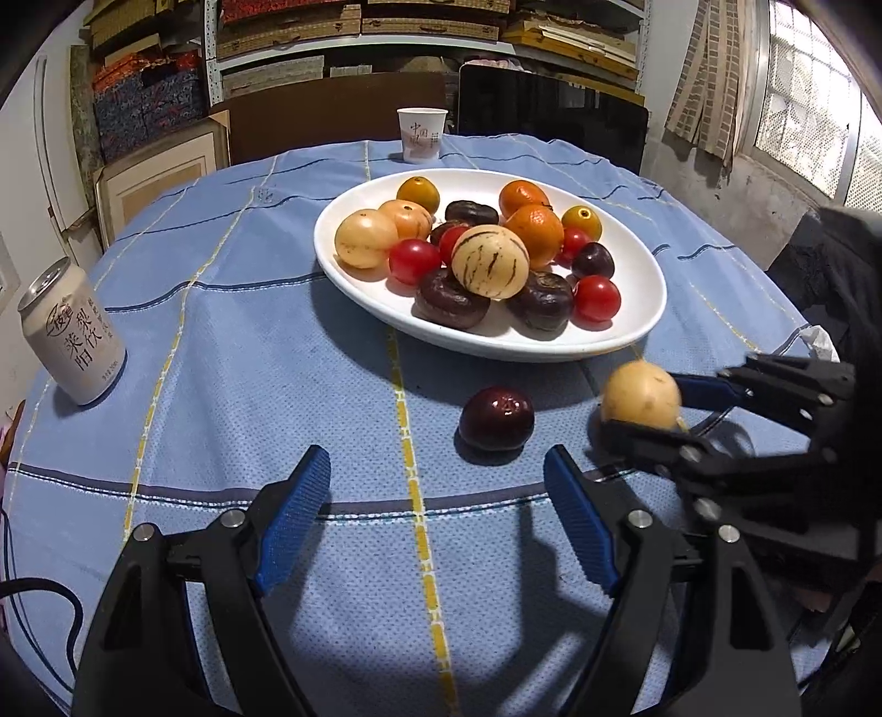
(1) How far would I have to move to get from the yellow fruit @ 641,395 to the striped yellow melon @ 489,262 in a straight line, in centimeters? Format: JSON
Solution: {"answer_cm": 9.3}
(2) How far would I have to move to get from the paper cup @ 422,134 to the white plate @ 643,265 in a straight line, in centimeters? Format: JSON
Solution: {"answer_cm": 34.8}
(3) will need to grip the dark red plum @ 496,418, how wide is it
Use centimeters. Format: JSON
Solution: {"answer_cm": 3.1}
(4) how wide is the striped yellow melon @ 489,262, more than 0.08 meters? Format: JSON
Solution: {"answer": false}
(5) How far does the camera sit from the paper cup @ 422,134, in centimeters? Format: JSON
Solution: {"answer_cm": 39.5}
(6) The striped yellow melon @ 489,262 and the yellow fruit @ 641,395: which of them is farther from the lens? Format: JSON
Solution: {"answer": "striped yellow melon"}
